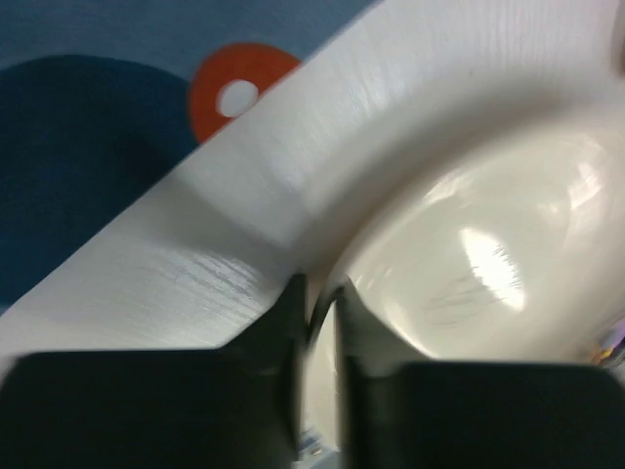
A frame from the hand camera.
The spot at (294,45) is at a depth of 8.1 cm.
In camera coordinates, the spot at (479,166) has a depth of 14.6 cm.
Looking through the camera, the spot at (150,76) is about 7.3 cm away.
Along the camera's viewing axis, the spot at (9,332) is 10.0 cm out.
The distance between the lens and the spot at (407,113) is 11.3 cm.
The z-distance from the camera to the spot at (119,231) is 9.5 cm.
